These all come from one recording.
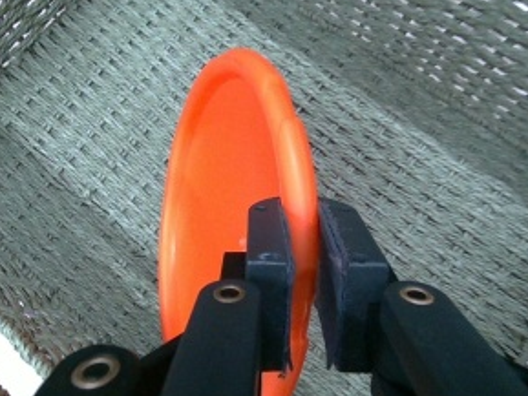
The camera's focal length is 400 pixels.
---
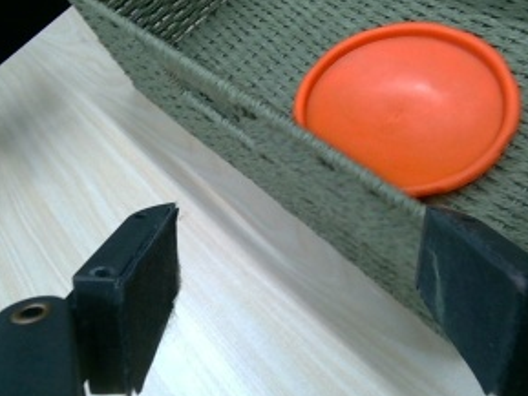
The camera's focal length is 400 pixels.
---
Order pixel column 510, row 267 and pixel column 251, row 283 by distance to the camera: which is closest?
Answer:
Pixel column 510, row 267.
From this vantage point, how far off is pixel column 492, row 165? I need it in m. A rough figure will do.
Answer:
0.26 m.
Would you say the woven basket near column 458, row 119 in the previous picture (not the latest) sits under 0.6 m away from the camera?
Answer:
Yes.
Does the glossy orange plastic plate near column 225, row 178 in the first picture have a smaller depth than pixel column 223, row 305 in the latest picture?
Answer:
Yes.
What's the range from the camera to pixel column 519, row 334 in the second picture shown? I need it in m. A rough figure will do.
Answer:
0.07 m.
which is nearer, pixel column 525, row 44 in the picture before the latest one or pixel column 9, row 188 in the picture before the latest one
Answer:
Pixel column 525, row 44 in the picture before the latest one.
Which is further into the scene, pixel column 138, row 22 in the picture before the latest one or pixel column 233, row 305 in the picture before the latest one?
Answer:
Pixel column 138, row 22 in the picture before the latest one.
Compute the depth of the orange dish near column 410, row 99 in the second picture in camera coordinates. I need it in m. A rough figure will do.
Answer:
0.29 m.
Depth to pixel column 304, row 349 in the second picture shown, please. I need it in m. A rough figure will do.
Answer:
0.25 m.
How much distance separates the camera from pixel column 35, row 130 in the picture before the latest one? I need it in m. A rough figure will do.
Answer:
0.27 m.
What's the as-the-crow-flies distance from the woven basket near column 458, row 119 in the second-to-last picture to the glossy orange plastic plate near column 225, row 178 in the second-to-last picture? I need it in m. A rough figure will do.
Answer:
0.16 m.
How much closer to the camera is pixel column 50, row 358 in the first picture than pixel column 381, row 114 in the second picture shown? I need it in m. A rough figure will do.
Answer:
0.11 m.
